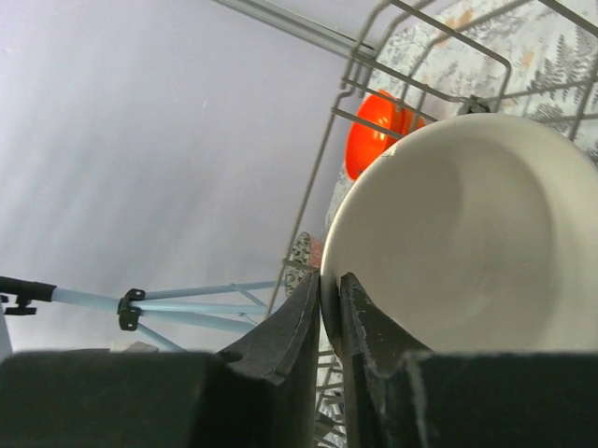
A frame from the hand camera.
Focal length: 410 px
So how far away from us is the point at <89, 26> in this picture?
Answer:
703 millimeters
For the point at <462, 130> and the point at <438, 249>, whose distance to the camera is larger?
Answer:
the point at <438, 249>
Of the point at <170, 301> and the point at <560, 231>, is the latter farther from the camera? Answer yes or no.
Answer:
no
distance from camera to the point at <540, 330>?
Answer:
156 millimeters
How far is the point at <564, 93> from where the picture was taken?
Answer:
312 millimeters
